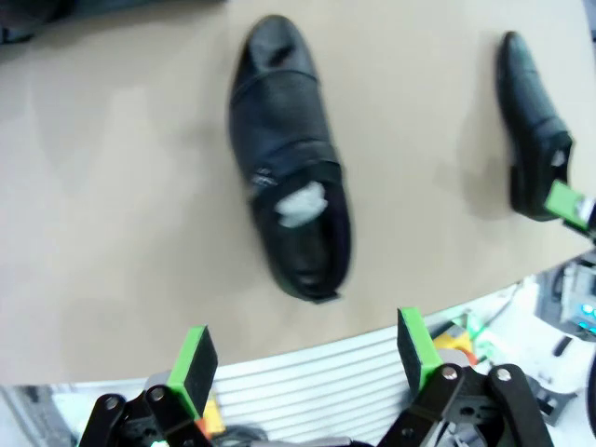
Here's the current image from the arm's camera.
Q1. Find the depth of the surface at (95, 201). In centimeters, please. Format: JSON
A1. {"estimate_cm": 29.9}

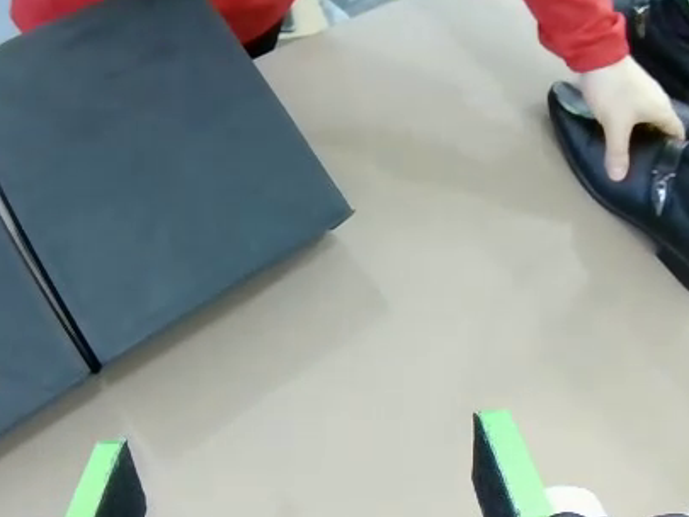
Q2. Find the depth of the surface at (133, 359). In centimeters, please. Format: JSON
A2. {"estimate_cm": 43.5}

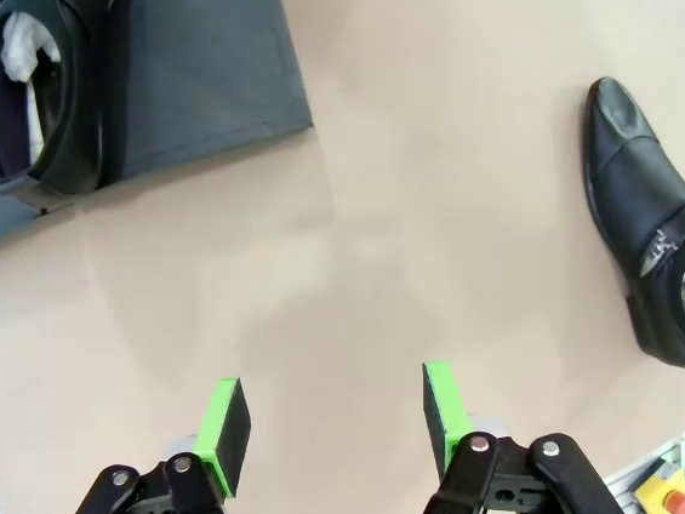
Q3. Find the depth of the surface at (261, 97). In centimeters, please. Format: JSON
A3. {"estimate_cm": 28.7}

